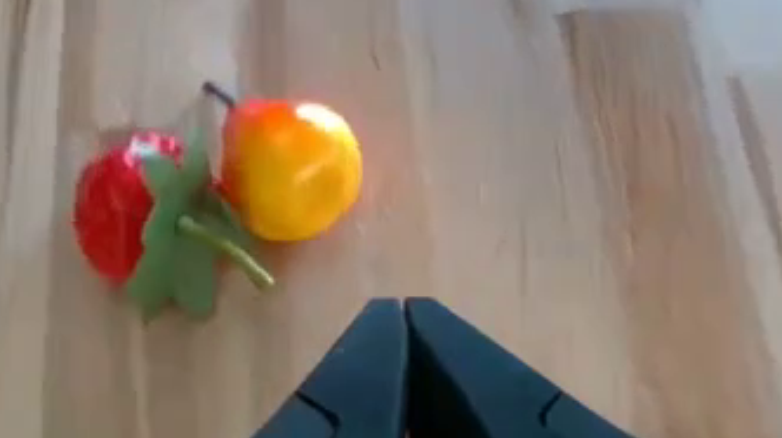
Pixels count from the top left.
**Question:** Check whether the width of the smooth red-yellow fruit at x=290, y=161 is under 5cm.
**Answer:** yes

